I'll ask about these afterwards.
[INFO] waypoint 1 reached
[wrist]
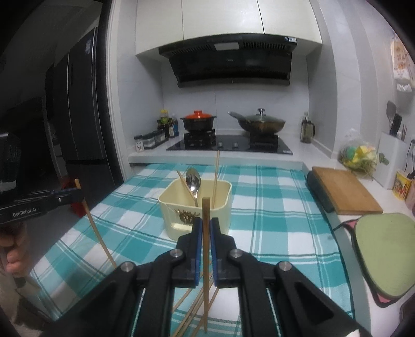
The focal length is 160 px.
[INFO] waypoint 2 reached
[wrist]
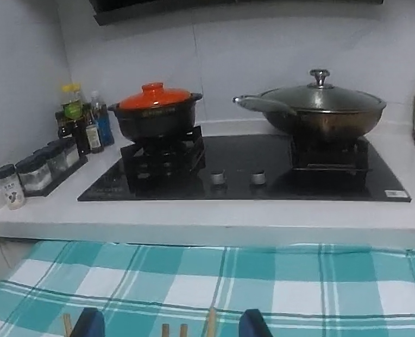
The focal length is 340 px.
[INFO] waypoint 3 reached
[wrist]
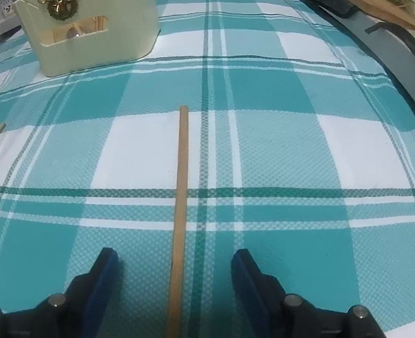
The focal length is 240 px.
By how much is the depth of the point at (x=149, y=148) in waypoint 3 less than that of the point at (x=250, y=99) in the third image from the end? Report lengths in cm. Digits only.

94.4

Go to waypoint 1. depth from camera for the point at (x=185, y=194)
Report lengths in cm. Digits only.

45.7

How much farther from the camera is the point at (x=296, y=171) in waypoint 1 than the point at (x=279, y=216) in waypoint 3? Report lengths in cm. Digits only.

55.6

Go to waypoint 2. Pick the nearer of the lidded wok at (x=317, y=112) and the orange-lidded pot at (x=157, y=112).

lidded wok

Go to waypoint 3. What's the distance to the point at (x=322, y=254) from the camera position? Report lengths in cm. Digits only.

12.5

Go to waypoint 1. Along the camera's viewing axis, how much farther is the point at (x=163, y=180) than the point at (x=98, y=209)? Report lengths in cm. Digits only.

19.0

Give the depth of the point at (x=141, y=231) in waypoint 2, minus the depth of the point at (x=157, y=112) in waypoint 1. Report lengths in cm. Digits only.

-59.2

